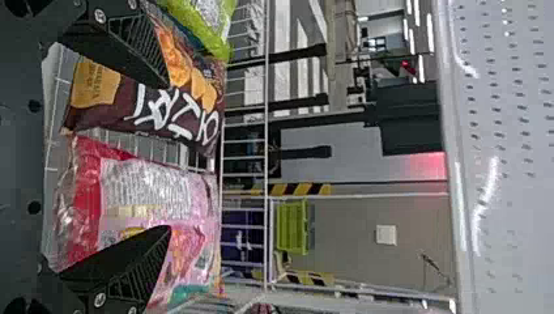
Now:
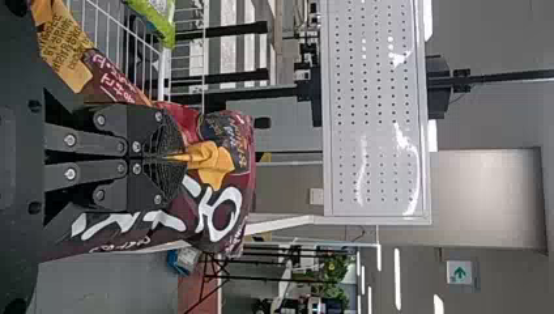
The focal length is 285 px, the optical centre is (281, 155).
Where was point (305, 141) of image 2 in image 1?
[372, 171]
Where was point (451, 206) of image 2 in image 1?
out of view
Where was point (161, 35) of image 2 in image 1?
[211, 53]
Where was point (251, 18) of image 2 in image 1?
[304, 46]
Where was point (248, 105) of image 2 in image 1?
[307, 133]
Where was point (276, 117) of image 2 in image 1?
[338, 145]
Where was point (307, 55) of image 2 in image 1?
[360, 79]
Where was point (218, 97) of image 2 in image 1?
[275, 126]
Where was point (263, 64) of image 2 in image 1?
[316, 90]
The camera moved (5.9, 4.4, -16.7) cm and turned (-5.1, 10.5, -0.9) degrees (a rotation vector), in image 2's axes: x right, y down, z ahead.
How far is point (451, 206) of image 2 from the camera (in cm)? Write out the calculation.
Match in image 1: out of view, so can't triangulate
Depth ≈ 200.3 cm
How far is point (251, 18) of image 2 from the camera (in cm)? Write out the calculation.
Match in image 1: (304, 46)
Lens distortion: small
With the camera's turn undone = (304, 46) rotated by (5.1, -10.5, 0.9) degrees = (253, 16)
Disparity in x = 253 − 251 = 2 px, too small to triangulate
Depth ≈ 445.9 cm
